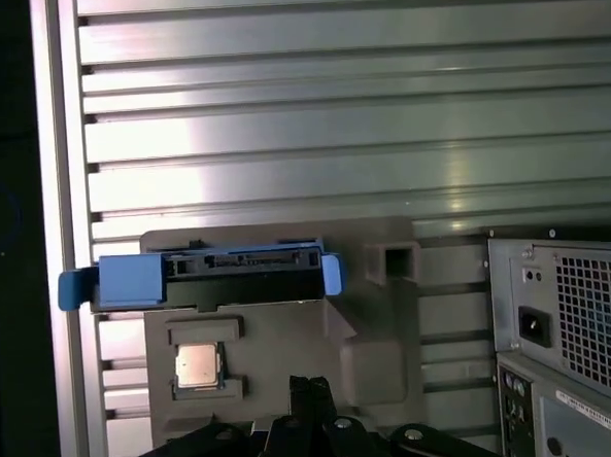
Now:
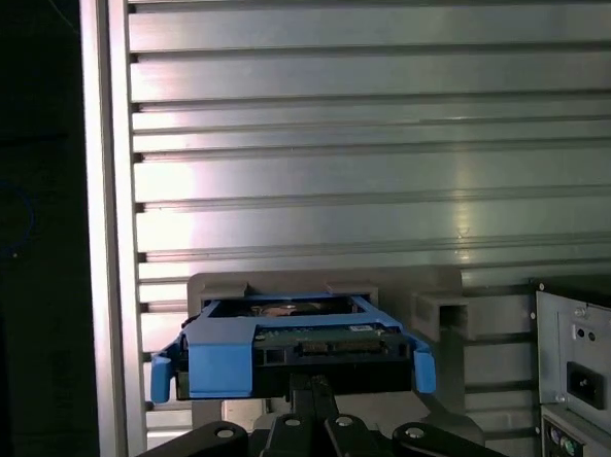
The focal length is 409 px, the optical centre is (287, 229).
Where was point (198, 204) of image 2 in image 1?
[154, 162]
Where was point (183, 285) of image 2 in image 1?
[136, 243]
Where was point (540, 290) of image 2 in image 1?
[491, 237]
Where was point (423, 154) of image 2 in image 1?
[371, 107]
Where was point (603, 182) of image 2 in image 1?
[552, 130]
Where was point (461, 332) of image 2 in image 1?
[411, 281]
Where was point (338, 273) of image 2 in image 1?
[289, 226]
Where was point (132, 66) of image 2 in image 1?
[81, 29]
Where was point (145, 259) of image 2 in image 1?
[99, 219]
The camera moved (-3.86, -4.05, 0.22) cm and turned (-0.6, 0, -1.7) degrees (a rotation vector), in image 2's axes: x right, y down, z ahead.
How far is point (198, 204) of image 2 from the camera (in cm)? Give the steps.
Match in image 1: (154, 162)
Lens distortion: small
Corrected for the turn = (154, 162) rotated by (0.6, 0, 1.7) degrees = (156, 154)
Parallax in y = 154 - 204 = -50 px
Pixels from centre = 154 - 229 = -75 px
Depth = (focal length · move down - pixels from centre · move ahead) / parallax = (409 · (-4.05) - (-75) · 0.22) / (-50) = (-1656.45 - (-16.5)) / (-50) = -1639.95 / (-50) = 32.8 cm
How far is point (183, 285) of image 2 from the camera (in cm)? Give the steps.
Match in image 1: (136, 243)
Lens distortion: small
Corrected for the turn = (136, 243) rotated by (0.6, 0, 1.7) degrees = (136, 234)
Parallax in y = 234 - 285 = -51 px
Pixels from centre = 234 - 229 = 5 px
Depth = (focal length · move down - pixels from centre · move ahead) / parallax = (409 · (-4.05) - 5 · 0.22) / (-51) = (-1656.45 - 1.1) / (-51) = -1657.55 / (-51) = 32.5 cm
